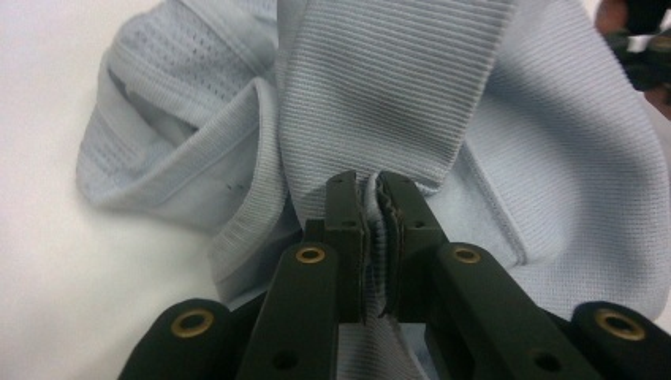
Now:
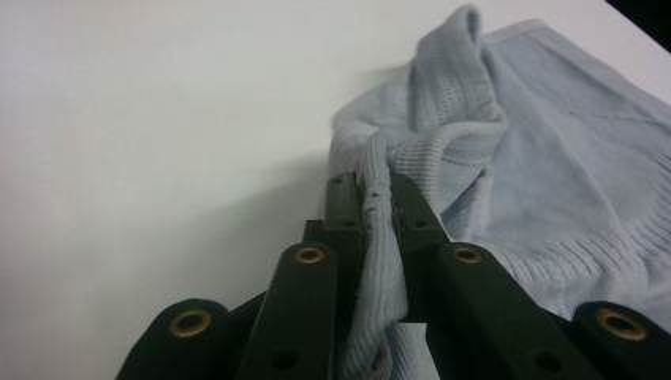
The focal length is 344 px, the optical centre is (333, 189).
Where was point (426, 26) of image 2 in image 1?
out of view
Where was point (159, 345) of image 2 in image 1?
on the gripper
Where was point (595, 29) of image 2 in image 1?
out of view
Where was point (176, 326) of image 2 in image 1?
on the gripper
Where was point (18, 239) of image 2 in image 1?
out of view
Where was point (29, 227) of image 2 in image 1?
out of view
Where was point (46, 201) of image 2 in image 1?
out of view
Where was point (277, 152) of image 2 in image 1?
hidden
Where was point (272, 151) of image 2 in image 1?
hidden
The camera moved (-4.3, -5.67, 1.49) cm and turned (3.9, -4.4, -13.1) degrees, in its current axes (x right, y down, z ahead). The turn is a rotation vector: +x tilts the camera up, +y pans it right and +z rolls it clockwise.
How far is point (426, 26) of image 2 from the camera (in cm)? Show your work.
Match in image 1: out of view, so can't triangulate
Estimated depth ≈ 30.3 cm
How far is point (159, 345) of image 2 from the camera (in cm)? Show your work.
Match in image 1: it moves with the camera, so can't triangulate
Estimated depth ≈ 5.0 cm
